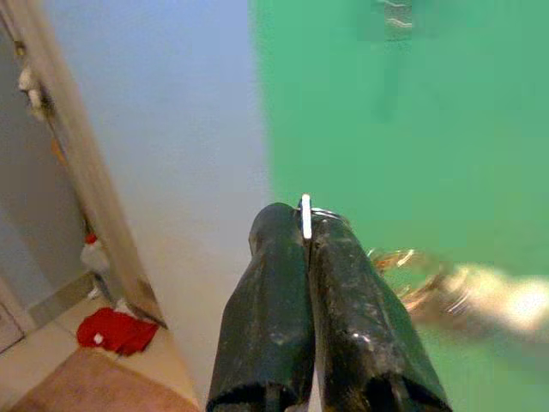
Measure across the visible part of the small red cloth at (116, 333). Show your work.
Real span: about 11.4 cm
Opposite edges: (113, 350), (120, 313)
Span in the image = sqrt((120 - 113)^2 + (350 - 313)^2) = 38 px
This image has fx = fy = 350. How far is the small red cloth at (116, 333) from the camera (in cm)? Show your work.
Depth = focal length * real span / span in the image = 350 * 11.4 / 38 = 105.0 cm
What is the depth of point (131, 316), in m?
1.10
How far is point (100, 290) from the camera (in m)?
1.18
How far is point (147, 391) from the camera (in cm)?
90.4
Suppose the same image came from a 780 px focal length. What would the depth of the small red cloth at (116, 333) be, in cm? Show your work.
Depth = focal length * real span / span in the image = 780 * 11.4 / 38 = 234.0 cm
